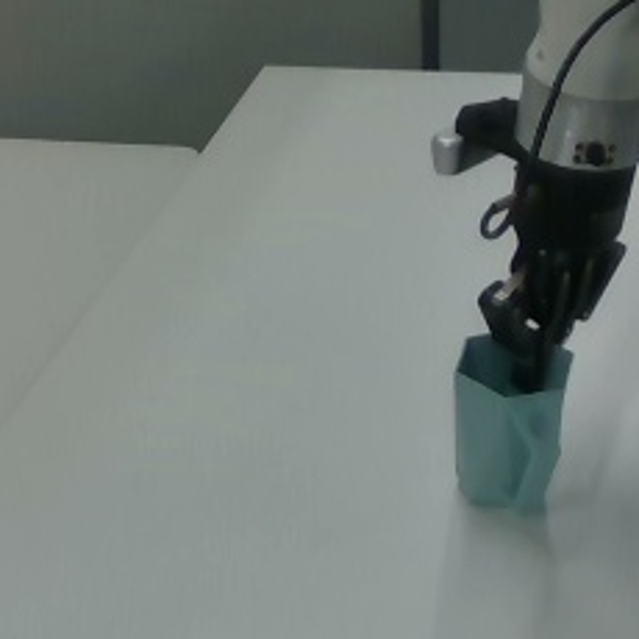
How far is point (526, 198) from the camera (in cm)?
109.4
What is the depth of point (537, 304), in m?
1.15
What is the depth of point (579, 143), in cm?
104.2
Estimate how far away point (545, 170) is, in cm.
109.2
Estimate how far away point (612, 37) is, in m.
1.00
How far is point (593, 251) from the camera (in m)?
1.13
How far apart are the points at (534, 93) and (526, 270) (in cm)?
12.0
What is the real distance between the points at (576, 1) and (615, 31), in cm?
2.9
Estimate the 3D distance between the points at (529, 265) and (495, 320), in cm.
4.5
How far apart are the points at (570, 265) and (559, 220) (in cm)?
4.4
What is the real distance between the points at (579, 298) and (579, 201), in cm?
9.7
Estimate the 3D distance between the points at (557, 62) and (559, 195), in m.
0.09
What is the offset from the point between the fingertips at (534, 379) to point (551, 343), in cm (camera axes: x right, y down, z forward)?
0.9, -2.4, -1.4
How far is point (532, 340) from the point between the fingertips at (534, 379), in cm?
6.1
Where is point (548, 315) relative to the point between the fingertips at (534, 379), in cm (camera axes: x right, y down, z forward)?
-0.4, -3.8, -6.3
